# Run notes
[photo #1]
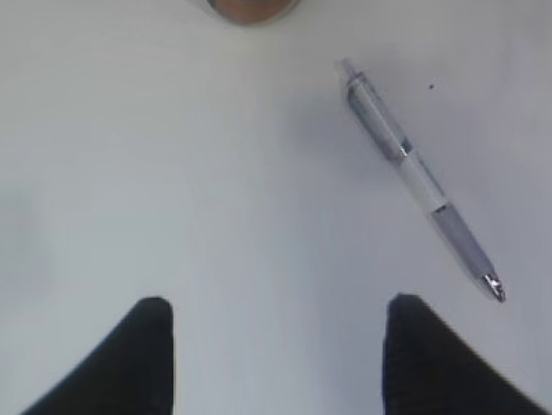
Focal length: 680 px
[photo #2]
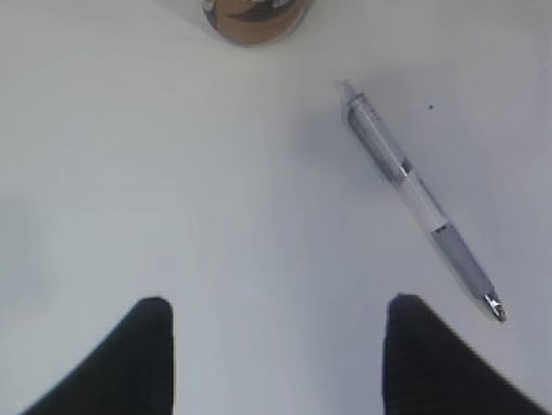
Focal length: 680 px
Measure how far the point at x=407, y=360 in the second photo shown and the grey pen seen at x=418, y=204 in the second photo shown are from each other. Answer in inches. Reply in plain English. About 10.2 inches.
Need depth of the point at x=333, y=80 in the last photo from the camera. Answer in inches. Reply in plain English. 14.7 inches.
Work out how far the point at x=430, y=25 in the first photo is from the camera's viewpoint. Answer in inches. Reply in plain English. The camera is 14.8 inches from the point at x=430, y=25 in the first photo.
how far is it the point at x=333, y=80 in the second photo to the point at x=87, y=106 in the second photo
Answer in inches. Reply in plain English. My estimate is 5.4 inches.
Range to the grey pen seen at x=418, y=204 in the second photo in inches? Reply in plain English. Depth: 14.0 inches.
